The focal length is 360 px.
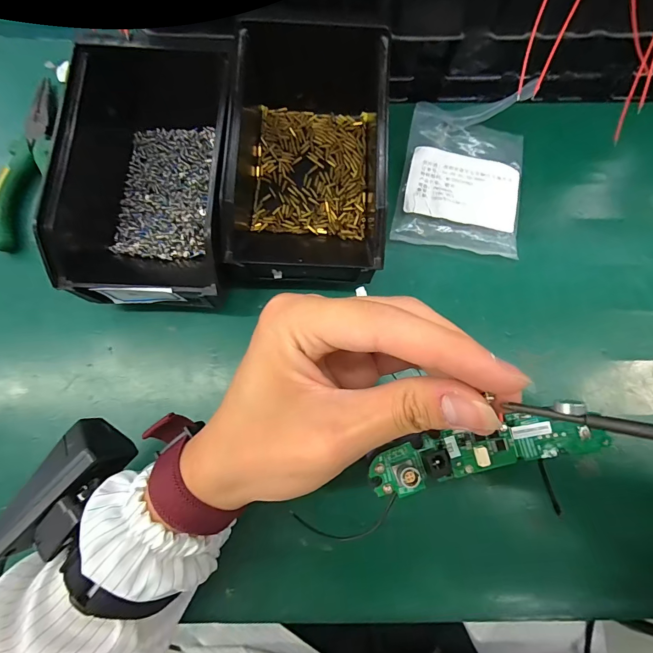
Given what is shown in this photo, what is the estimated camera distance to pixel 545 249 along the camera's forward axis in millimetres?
293

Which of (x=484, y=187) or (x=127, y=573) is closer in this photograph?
(x=127, y=573)

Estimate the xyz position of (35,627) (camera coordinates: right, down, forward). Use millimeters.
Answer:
(-131, 136, 165)

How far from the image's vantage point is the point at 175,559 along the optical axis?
0.170 m

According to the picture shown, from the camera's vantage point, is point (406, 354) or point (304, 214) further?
point (304, 214)

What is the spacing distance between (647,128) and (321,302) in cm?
39.3

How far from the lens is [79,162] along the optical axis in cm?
26.6

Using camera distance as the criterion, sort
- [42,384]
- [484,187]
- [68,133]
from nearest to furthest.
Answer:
[68,133], [42,384], [484,187]

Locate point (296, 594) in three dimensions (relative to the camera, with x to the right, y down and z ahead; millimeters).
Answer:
(-20, 176, 240)

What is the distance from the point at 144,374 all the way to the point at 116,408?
2.9 centimetres

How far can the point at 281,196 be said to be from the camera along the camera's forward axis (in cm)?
29.5

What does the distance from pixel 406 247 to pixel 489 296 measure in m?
0.075

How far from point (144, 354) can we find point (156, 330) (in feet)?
0.067

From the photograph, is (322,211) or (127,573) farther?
(322,211)

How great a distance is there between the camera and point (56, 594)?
0.571 ft

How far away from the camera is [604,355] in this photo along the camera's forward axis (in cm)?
27.6

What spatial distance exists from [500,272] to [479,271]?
1.7 centimetres

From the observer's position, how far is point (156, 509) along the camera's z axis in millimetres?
162

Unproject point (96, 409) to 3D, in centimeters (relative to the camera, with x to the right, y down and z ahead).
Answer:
(-16.4, 5.9, 26.0)

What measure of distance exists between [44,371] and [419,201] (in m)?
0.312

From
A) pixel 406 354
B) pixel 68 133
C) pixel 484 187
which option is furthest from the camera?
pixel 484 187

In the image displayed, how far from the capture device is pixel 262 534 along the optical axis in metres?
0.240

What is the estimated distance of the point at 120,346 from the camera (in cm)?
27.1
